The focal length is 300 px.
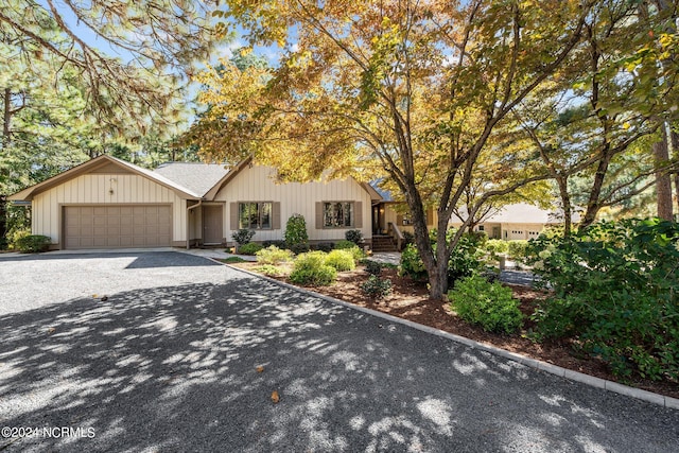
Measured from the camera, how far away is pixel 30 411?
97.2 inches

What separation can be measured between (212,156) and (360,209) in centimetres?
1080

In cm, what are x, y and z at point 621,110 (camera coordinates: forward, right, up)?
(271, 255, 105)

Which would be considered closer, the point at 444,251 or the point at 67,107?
the point at 444,251

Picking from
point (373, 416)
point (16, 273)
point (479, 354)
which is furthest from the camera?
point (16, 273)

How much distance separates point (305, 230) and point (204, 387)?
11392 mm

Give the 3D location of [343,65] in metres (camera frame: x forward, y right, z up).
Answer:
(6.37, 0.08, 3.43)

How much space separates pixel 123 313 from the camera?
5.07 metres

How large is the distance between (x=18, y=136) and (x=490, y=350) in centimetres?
2410

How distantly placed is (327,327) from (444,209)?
3.15m

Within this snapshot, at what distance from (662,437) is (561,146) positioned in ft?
20.1

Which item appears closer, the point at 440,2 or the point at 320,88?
the point at 440,2

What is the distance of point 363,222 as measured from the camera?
16.1 metres

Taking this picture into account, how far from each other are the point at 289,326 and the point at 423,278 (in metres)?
3.74

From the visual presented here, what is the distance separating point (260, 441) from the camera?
2.15m

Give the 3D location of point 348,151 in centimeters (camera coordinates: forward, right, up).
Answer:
(801, 24, 201)

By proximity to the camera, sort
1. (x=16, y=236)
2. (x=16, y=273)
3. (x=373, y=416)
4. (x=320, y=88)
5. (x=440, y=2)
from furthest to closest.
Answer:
(x=16, y=236) > (x=16, y=273) > (x=320, y=88) > (x=440, y=2) > (x=373, y=416)

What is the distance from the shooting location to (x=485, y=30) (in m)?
4.17

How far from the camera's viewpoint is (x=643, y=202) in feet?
47.8

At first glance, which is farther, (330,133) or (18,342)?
(330,133)

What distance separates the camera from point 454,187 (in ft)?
36.9

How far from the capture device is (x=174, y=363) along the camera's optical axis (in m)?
3.33

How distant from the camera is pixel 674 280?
9.07 feet
